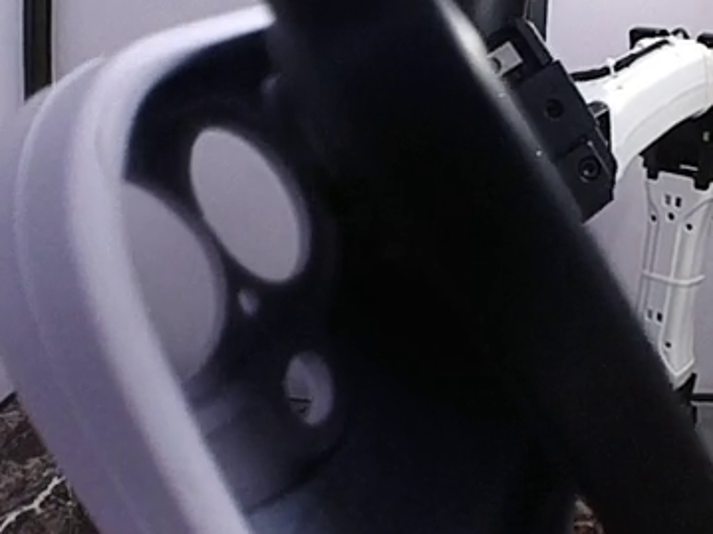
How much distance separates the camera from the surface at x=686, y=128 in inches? 19.3 in.
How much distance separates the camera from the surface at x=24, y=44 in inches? 31.9 in.
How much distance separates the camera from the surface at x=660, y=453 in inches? 1.4 in.
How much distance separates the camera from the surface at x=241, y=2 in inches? 30.5 in.
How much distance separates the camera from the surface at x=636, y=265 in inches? 31.3 in.
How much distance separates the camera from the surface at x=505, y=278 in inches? 1.4 in.
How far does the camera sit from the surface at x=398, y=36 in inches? 1.4 in.
